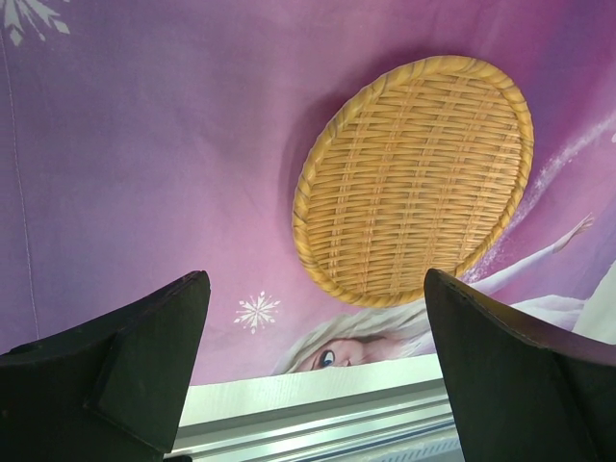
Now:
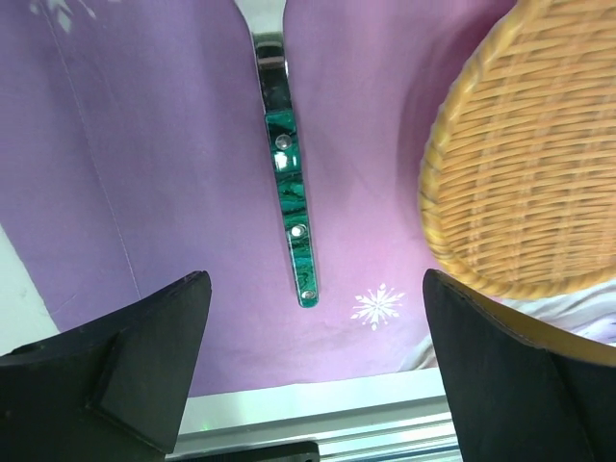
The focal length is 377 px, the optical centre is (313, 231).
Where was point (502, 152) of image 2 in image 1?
[354, 190]
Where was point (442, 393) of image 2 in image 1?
[310, 400]
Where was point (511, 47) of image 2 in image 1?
[356, 119]
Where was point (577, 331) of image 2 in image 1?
[414, 341]
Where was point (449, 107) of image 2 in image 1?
[315, 152]
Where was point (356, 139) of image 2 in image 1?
[248, 167]
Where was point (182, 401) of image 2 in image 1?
on the gripper
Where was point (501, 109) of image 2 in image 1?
[352, 159]
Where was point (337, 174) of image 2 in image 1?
[231, 193]
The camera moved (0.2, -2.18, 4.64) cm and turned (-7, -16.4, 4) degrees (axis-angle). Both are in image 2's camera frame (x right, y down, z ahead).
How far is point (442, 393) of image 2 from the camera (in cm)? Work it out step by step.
Same point in image 1: (310, 400)
Lens distortion: small
Corrected for the turn = (310, 400) rotated by (7, 16.4, -4) degrees = (429, 349)
Parallax in y = 349 − 393 = -44 px
Pixels from centre = 349 − 231 = 118 px
Depth = (focal length × move down − pixels from centre × move ahead) / parallax = (377 × (-2.18) − 118 × 4.64) / (-44) = (-821.86 − 547.52) / (-44) = -1369.38 / (-44) = 31.1 cm
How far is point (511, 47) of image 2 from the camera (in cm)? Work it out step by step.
Same point in image 1: (356, 119)
Lens distortion: small
Corrected for the turn = (356, 119) rotated by (7, 16.4, -4) degrees = (466, 48)
Parallax in x = 466 − 511 = -45 px
Pixels from centre = 466 − 313 = 153 px
Depth = (focal length × move right − pixels from centre × move ahead) / parallax = (377 × 0.2 − 153 × 4.64) / (-45) = (75.4 − 709.92) / (-45) = -634.52 / (-45) = 14.1 cm
